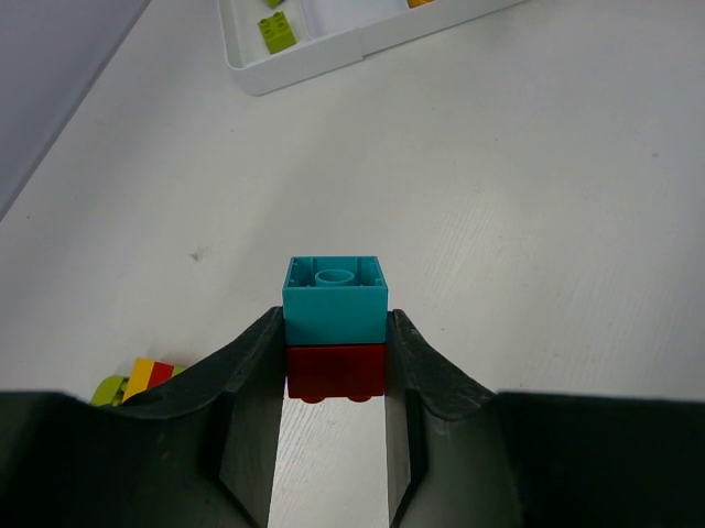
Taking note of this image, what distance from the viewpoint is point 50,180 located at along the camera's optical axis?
49.4 cm

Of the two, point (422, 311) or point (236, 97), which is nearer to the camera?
point (422, 311)

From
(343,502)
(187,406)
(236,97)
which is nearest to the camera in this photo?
(187,406)

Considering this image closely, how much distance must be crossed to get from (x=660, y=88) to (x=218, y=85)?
43.6 cm

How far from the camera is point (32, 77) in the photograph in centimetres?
48.7

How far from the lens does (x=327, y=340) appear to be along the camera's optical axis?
130 mm

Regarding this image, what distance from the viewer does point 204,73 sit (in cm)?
49.0

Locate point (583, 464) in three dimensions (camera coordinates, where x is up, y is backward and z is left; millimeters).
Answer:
(-14, -31, -17)

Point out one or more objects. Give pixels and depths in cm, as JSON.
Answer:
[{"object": "teal brick", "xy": [335, 297], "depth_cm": 12.6}, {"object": "red brick", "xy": [336, 372], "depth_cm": 13.3}]

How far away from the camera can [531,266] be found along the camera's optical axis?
1.164ft

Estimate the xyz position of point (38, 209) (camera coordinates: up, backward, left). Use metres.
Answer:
(0.070, -0.485, 0.354)

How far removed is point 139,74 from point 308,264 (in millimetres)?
493

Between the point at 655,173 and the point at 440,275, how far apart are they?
0.198 metres

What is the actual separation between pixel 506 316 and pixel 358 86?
27.1 centimetres

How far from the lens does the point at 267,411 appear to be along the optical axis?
11.0 centimetres

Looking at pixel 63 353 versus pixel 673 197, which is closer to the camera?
pixel 673 197

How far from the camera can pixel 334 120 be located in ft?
1.426

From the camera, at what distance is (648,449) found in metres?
0.031
